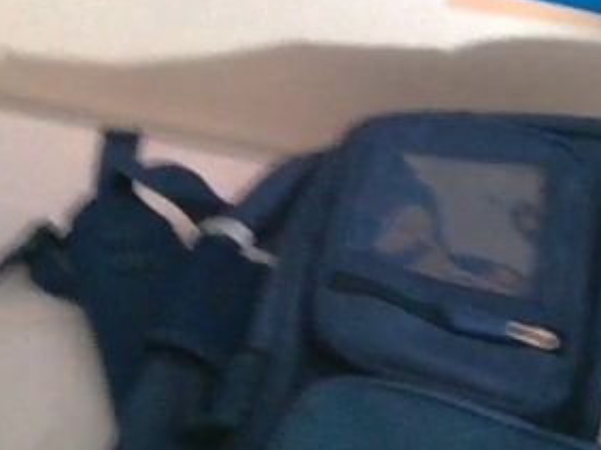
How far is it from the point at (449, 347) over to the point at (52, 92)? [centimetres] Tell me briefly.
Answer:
Just about 34.0 cm.
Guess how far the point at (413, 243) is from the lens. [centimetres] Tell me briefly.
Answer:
About 39.3 cm.
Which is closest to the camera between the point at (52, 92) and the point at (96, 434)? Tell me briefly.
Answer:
Should be the point at (96, 434).
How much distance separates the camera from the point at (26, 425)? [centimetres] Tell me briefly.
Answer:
About 35.8 cm.
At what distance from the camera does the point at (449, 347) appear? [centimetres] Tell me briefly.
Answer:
35.3 cm, roughly.
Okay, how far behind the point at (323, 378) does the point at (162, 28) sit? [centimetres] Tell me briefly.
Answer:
Estimated 19.3 cm.
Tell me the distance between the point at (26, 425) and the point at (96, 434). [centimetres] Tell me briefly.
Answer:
About 2.9 cm, straight-line.
